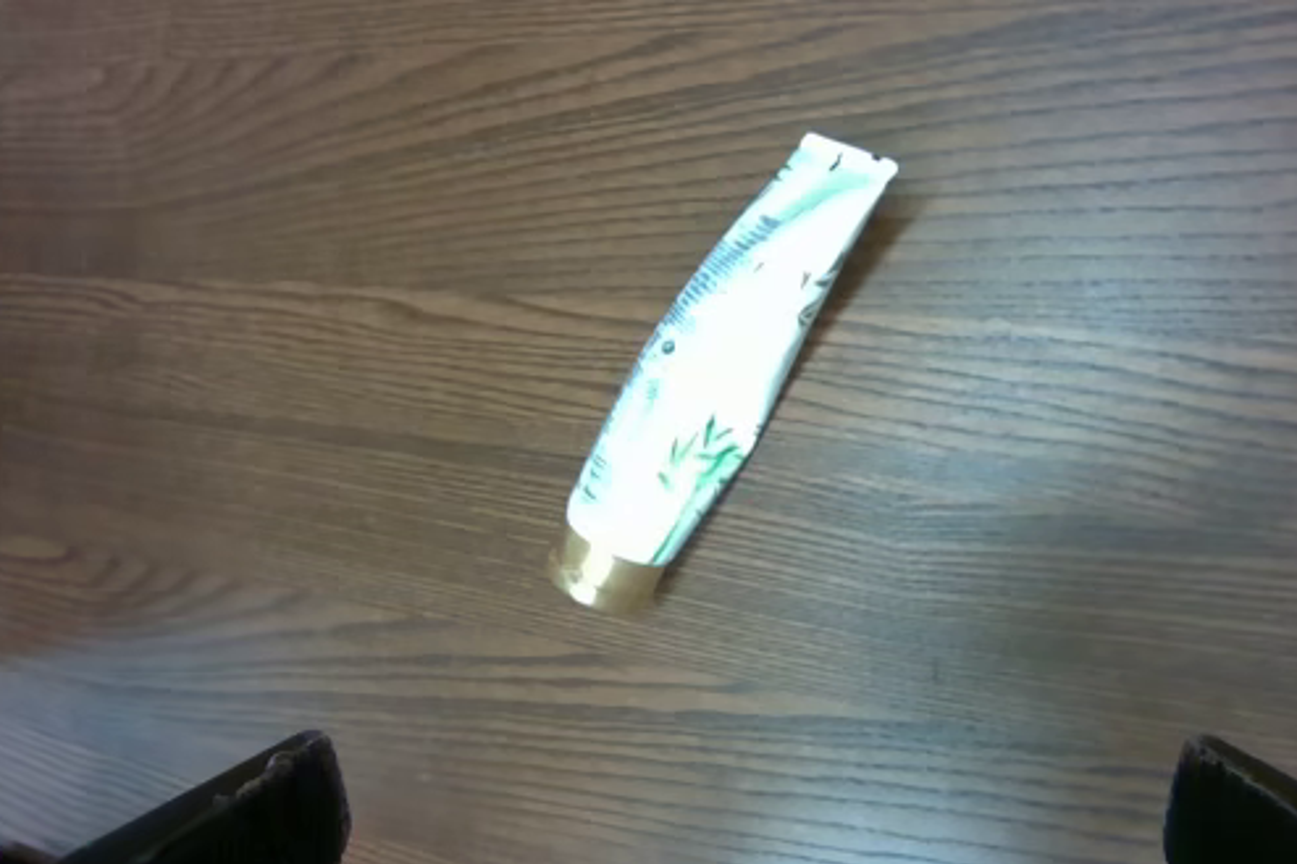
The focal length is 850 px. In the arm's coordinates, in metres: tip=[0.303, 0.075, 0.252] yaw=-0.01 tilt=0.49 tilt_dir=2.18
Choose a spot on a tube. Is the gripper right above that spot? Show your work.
Tube: at (697, 397)
Going straight down, the gripper lands at: (949, 535)
Error right in the image ~ -0.095 m
Error up in the image ~ 0.055 m
Image right, in the arm's axes = (cos(yaw), sin(yaw)) = (cos(-0.01), sin(-0.01)) = (1.000, -0.010)
Image up, in the arm's axes = (-sin(yaw), cos(yaw)) = (0.010, 1.000)
Move = error right * image right + error up * image up = -0.095 * (1.000, -0.010) + 0.055 * (0.010, 1.000) = (-0.094, 0.056) m
Target = tip + move = (0.303, 0.075) + (-0.094, 0.056) = (0.209, 0.131) m
Distance to move = sqrt((-0.094)**2 + 0.056**2) = 0.109 m
Lined up (within 0.02 m)? 0.109 >= 0.02, so no
